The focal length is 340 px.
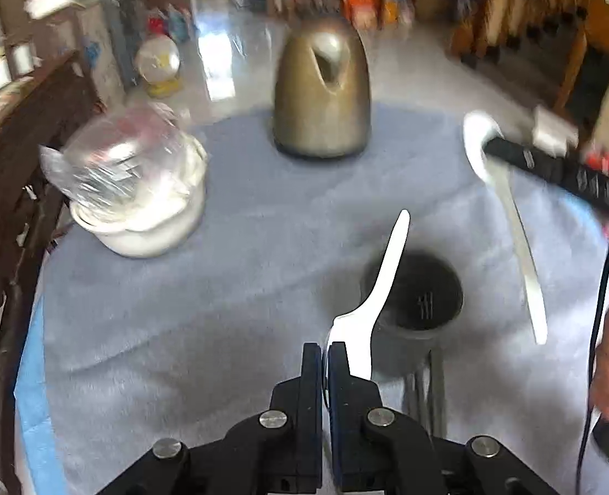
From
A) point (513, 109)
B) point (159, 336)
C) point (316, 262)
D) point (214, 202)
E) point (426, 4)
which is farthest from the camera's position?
point (426, 4)

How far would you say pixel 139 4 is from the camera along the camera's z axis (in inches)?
92.81

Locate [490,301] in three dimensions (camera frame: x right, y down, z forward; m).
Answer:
(0.211, 0.059, 0.338)

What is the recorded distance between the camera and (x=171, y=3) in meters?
3.08

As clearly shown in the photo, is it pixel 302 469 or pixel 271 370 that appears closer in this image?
pixel 302 469

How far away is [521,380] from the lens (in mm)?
275

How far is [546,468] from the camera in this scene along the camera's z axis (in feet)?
0.69

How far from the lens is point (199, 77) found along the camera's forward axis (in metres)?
2.35

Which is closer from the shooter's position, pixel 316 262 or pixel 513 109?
pixel 316 262

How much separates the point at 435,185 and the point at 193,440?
17.49 inches

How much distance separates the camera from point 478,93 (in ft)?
7.12

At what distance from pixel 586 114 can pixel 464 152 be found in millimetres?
2019

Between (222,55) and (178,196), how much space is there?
9.678 feet

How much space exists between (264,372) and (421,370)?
149 mm

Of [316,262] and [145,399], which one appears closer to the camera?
[145,399]

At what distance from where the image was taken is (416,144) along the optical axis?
0.53 m

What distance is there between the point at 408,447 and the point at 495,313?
0.33m

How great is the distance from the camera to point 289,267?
1.228 ft

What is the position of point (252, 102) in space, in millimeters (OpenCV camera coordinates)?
(-336, -920, 1981)

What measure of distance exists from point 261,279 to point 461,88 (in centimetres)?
256.2

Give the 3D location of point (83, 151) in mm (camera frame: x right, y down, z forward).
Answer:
(-247, -110, 308)

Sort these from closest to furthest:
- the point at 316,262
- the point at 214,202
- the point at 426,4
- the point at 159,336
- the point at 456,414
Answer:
1. the point at 456,414
2. the point at 159,336
3. the point at 316,262
4. the point at 214,202
5. the point at 426,4

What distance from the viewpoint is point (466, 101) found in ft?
6.69
